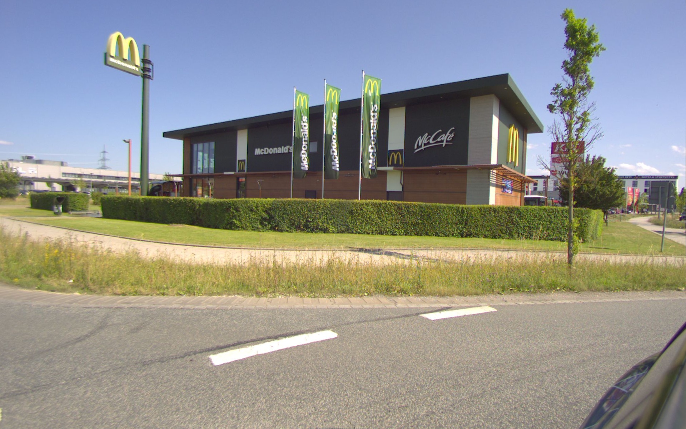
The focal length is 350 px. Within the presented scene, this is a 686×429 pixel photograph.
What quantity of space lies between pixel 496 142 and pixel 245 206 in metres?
17.2

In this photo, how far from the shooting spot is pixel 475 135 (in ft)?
78.8

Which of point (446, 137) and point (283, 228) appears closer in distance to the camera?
point (283, 228)

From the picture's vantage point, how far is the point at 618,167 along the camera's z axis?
33201 millimetres

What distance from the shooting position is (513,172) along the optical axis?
2593 centimetres

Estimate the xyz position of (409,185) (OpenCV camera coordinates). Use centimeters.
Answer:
(541, -184, 2689)

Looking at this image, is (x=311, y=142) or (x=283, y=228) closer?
(x=283, y=228)

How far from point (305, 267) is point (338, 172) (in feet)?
76.2

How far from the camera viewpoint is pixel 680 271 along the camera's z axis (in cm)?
904

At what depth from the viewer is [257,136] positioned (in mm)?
37154

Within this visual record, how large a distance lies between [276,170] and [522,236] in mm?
24185

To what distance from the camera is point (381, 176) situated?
28.3 metres

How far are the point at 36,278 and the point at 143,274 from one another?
9.18 feet

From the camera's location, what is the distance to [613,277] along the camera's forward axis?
25.9ft

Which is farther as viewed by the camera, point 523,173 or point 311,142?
point 311,142

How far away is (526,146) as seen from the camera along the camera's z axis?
107ft

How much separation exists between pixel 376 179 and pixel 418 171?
3.64 metres

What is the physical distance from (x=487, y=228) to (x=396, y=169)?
11083 millimetres

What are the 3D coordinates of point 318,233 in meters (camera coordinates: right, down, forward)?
(-0.89, 1.00, 16.08)

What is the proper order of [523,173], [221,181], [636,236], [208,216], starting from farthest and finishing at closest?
[221,181], [523,173], [636,236], [208,216]

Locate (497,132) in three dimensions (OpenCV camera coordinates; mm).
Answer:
(10716, -5095, 23956)

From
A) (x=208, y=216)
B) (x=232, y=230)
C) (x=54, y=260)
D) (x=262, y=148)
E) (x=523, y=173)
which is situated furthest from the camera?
(x=262, y=148)

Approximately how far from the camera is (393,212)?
17030 mm
